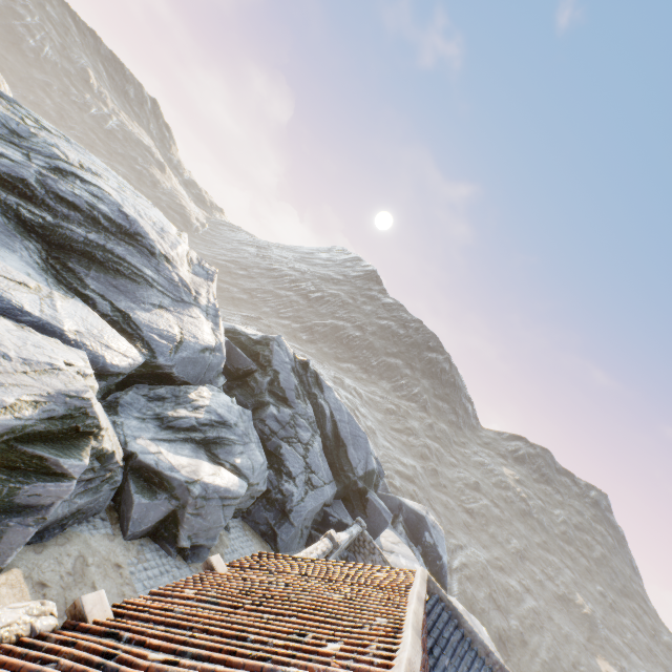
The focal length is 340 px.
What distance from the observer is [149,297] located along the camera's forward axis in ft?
48.5

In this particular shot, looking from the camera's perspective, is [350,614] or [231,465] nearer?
[350,614]

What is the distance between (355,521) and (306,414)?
6.73 m

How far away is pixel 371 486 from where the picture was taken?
24.7 metres

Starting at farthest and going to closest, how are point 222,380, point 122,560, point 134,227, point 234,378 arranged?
point 234,378 → point 222,380 → point 134,227 → point 122,560

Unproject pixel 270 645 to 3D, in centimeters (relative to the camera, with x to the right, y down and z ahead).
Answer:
(-80, 379, 412)

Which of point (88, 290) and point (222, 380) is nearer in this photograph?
point (88, 290)

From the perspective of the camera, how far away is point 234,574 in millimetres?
6828

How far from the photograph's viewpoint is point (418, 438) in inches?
2756

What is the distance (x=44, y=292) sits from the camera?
1040 centimetres

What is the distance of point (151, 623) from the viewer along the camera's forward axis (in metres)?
4.56

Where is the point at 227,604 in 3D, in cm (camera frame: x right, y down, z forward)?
(-171, 423, 530)

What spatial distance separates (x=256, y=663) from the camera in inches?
143

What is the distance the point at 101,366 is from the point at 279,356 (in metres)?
12.8

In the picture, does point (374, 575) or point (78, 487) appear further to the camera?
point (78, 487)

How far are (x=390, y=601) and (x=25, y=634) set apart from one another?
5.08 meters

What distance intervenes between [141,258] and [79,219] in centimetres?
259

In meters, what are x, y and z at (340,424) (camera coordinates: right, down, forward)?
(0.33, 6.18, 23.39)

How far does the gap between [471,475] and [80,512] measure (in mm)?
80132

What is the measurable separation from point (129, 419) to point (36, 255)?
6.47 meters

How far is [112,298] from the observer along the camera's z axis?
513 inches

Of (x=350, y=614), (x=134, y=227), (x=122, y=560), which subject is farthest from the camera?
(x=134, y=227)

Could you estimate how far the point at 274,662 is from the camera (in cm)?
374
